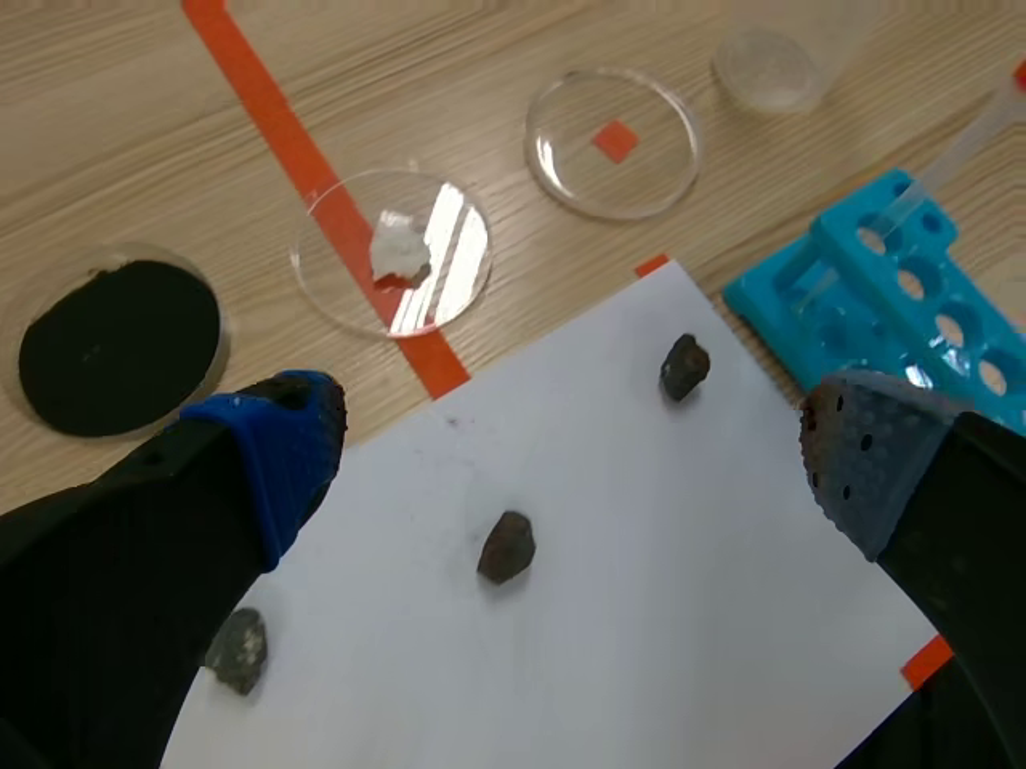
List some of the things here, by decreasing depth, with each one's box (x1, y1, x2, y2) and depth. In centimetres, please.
- clear petri dish: [524, 67, 702, 219], 32.3 cm
- clear plastic cup: [713, 0, 877, 112], 30.9 cm
- clear petri dish: [290, 168, 492, 338], 29.1 cm
- white chunk: [370, 210, 431, 280], 27.8 cm
- dark rock: [660, 333, 710, 402], 26.7 cm
- petri dish with black powder: [5, 242, 228, 437], 26.4 cm
- white paper sheet: [164, 264, 933, 769], 25.9 cm
- dark rock: [478, 511, 535, 585], 23.6 cm
- blue test tube rack: [725, 170, 1026, 434], 23.2 cm
- dark rock: [205, 607, 268, 695], 21.7 cm

